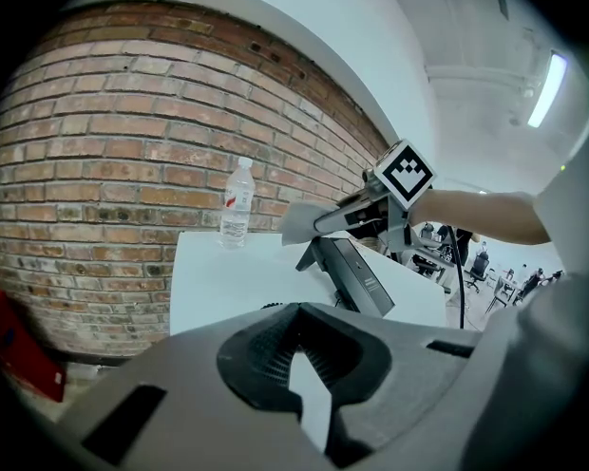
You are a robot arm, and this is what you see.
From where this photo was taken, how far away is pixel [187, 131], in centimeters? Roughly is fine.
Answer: Estimated at 28 centimeters.
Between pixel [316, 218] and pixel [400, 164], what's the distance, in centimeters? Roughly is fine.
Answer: I'd say 15 centimeters.
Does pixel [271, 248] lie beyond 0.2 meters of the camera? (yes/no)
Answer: yes
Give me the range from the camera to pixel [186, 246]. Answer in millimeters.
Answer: 304 millimeters or so.
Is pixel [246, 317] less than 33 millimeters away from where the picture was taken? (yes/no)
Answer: no
